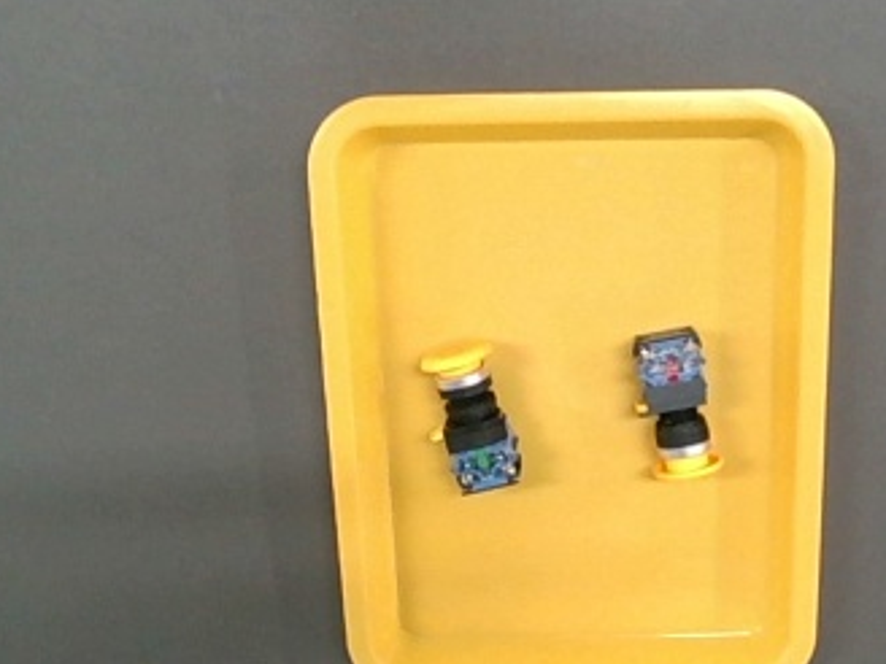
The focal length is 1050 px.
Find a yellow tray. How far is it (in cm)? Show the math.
Location: (549, 225)
Edges: (328, 395), (825, 395)
Span in pixels = 825 − 328 = 497 px
Physical span ≈ 26.4 cm
Distance = focal length × physical span / span in pixels = 1050 × 26.4 / 497 = 55.8 cm
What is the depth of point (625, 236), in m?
0.561
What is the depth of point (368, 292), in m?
0.564
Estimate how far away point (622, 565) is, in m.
0.609
